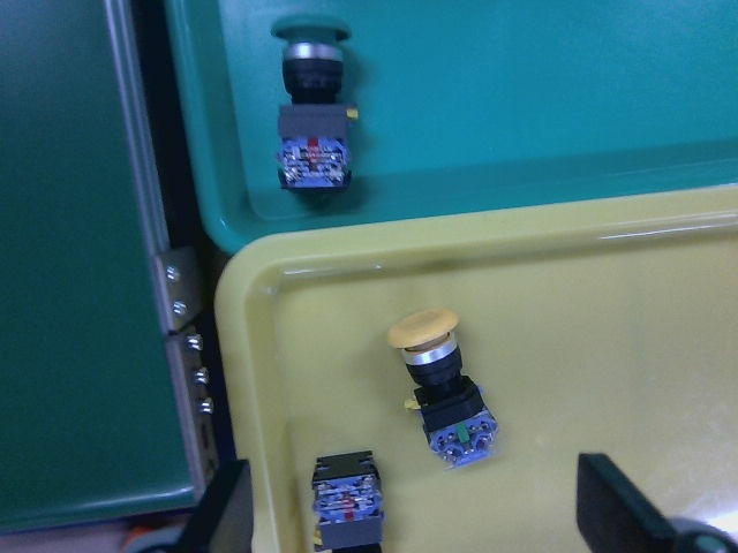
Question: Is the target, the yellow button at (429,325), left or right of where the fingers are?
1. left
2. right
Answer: 2

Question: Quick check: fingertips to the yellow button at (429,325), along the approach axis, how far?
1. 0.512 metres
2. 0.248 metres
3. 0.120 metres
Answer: 3

